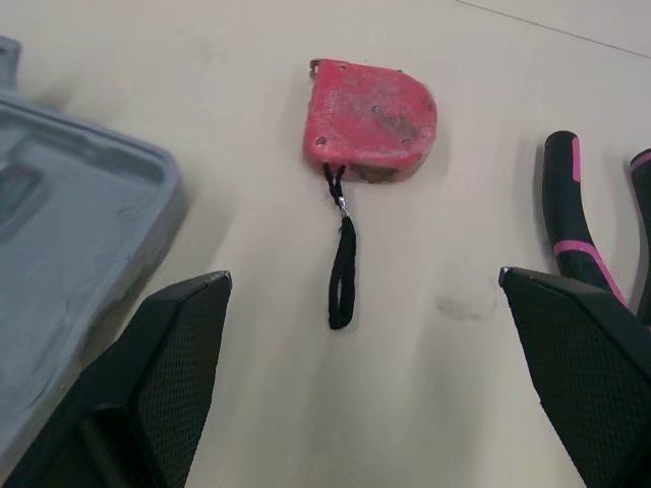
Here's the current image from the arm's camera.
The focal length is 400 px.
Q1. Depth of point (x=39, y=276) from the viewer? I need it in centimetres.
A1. 14.1 centimetres or so.

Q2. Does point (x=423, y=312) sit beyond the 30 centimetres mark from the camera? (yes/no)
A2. no

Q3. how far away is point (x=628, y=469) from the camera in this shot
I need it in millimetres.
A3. I'd estimate 61 millimetres.

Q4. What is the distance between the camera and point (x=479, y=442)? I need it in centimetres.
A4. 13.2 centimetres or so.

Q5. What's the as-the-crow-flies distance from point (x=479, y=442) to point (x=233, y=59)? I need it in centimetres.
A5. It comes to 20.6 centimetres.

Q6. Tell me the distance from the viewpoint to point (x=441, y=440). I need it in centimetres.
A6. Approximately 13.2 centimetres.

